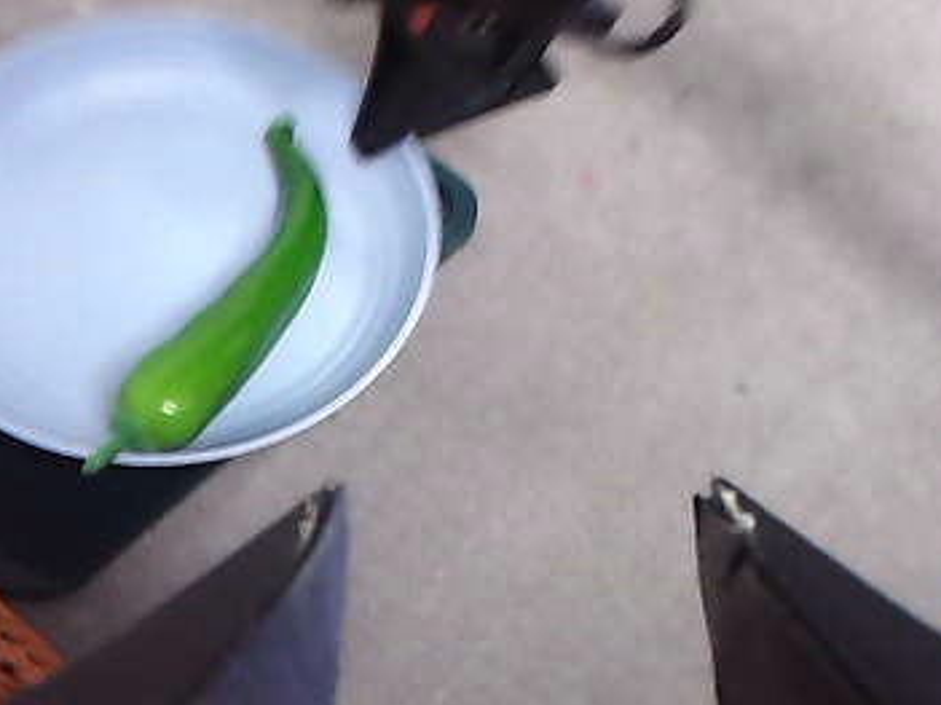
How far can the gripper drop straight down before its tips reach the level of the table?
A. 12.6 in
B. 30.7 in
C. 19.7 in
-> A
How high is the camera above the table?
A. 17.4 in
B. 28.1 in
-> A
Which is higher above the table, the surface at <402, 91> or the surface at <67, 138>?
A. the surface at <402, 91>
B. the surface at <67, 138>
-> A
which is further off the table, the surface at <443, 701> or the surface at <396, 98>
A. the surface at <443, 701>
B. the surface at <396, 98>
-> B
